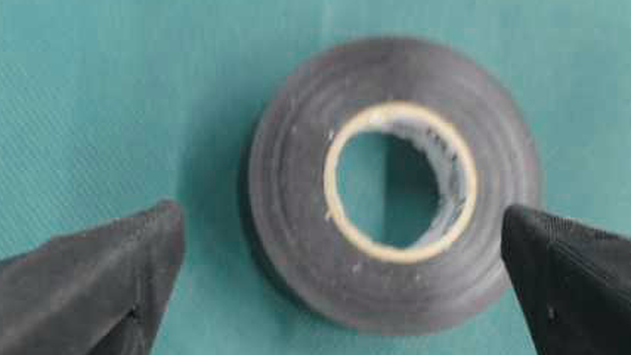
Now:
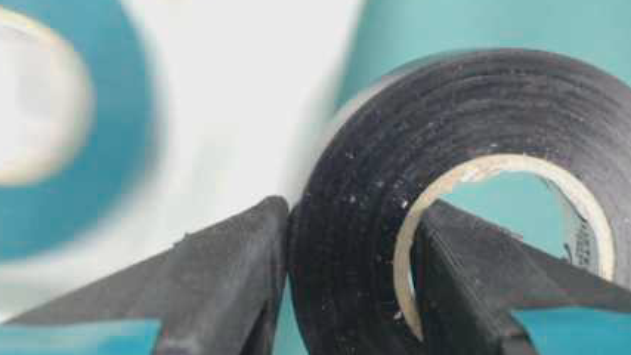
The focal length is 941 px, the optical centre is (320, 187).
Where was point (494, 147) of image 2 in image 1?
moved
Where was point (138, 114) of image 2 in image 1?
out of view
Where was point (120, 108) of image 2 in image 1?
out of view
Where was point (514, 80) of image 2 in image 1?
moved
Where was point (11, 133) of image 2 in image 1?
out of view
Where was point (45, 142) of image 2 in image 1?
out of view
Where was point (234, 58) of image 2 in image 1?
out of view
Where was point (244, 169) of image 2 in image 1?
out of view
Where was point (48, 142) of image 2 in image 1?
out of view
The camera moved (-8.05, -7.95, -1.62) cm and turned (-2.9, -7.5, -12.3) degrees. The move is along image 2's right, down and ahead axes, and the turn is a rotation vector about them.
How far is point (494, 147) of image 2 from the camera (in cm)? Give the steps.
In image 1: it moved, so can't triangulate
Depth ~ 14.6 cm
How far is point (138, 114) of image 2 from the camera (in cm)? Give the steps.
In image 1: out of view, so can't triangulate
Depth ~ 20.6 cm
